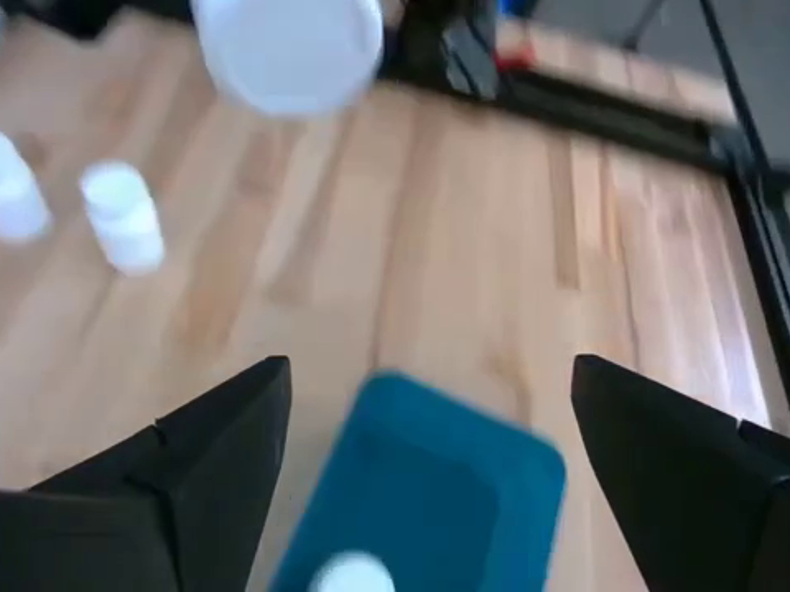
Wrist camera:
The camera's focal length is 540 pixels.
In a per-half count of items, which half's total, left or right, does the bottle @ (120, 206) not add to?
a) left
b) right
b
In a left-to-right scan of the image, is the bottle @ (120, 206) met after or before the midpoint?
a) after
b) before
b
